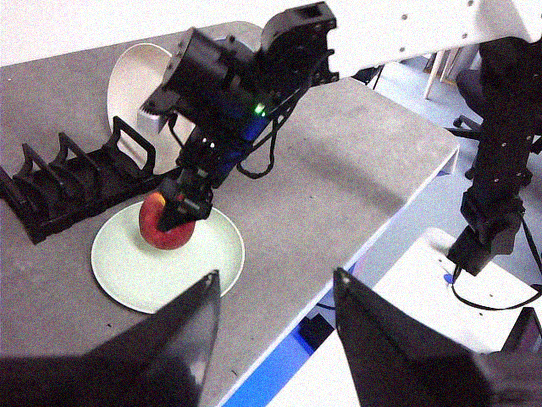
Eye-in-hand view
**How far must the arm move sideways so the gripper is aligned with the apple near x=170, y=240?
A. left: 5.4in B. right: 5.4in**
A. left: 5.4in

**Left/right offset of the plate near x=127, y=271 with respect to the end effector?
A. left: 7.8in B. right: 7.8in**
A. left: 7.8in

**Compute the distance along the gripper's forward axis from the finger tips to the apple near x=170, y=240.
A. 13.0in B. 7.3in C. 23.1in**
A. 13.0in

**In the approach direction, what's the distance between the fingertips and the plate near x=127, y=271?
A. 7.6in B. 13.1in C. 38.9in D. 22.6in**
B. 13.1in

